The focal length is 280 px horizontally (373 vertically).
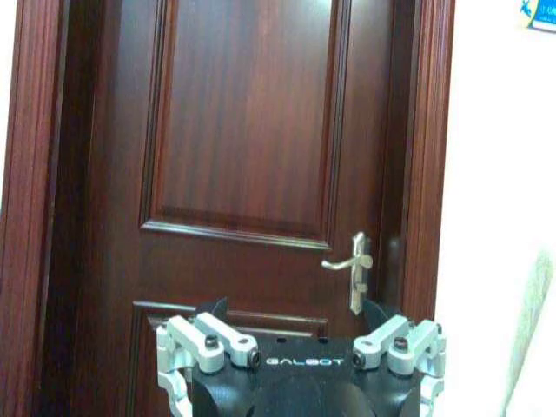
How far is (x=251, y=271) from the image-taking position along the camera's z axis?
0.650 m

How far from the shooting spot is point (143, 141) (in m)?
0.633

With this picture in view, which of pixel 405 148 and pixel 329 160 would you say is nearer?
pixel 405 148

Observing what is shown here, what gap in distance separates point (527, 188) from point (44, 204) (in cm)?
97.7

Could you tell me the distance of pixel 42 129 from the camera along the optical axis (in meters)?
0.508

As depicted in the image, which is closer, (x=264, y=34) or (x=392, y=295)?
(x=392, y=295)

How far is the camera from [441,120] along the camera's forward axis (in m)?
0.576

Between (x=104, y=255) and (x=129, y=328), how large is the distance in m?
0.132

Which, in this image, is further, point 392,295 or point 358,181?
point 358,181

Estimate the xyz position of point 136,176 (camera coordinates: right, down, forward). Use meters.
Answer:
(-0.326, -0.059, 0.629)

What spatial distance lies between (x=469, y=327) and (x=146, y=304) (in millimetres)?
702

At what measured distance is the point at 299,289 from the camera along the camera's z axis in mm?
659

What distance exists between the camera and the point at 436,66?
1.905ft

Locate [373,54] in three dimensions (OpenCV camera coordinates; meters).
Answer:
(0.222, -0.288, 0.687)

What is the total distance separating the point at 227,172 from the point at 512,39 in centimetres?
66.8

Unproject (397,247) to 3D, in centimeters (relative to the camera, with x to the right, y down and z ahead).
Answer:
(24.6, 5.7, 60.2)

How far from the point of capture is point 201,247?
25.19 inches

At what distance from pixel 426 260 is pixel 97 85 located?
0.755 meters

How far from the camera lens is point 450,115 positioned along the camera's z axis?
0.603 meters

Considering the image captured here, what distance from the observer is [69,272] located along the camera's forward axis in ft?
1.884

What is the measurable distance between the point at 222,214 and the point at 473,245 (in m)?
0.548
